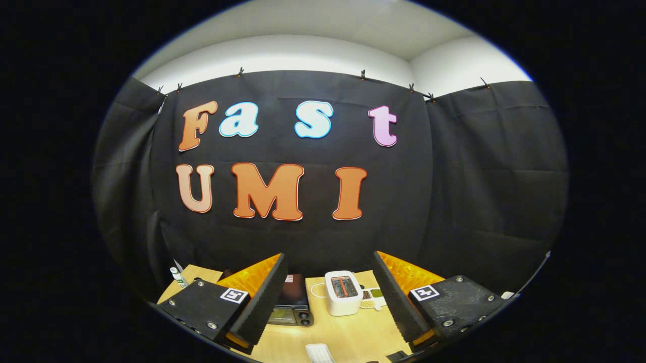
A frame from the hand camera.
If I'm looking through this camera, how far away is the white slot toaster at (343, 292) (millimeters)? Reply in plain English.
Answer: The camera sees the white slot toaster at (343, 292) at a depth of 464 mm.
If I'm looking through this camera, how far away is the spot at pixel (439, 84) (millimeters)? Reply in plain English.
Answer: The camera sees the spot at pixel (439, 84) at a depth of 736 mm.
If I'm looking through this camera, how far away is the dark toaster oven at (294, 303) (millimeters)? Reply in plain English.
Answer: The camera sees the dark toaster oven at (294, 303) at a depth of 363 mm.
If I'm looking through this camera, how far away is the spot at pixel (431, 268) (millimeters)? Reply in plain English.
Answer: The camera sees the spot at pixel (431, 268) at a depth of 786 mm.
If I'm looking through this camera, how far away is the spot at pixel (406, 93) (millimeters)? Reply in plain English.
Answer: The camera sees the spot at pixel (406, 93) at a depth of 811 mm.
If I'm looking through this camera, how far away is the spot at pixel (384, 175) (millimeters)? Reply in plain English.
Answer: The camera sees the spot at pixel (384, 175) at a depth of 819 mm.
